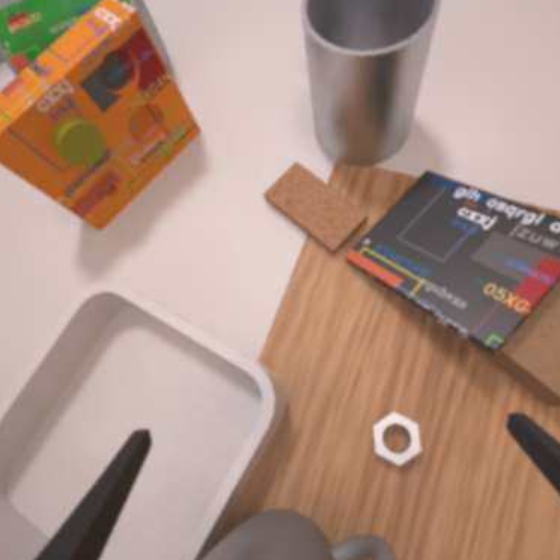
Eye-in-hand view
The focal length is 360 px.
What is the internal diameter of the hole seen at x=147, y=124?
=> 3.0cm.
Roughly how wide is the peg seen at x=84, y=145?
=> 2.9cm.
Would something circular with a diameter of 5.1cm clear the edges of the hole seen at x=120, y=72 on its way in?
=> No.
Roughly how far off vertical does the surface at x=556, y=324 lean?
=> 90°.
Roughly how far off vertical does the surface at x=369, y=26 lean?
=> 0°.
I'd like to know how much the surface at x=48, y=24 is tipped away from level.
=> 31°.
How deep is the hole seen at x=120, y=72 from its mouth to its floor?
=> 0.5cm.
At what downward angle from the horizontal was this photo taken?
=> 69°.
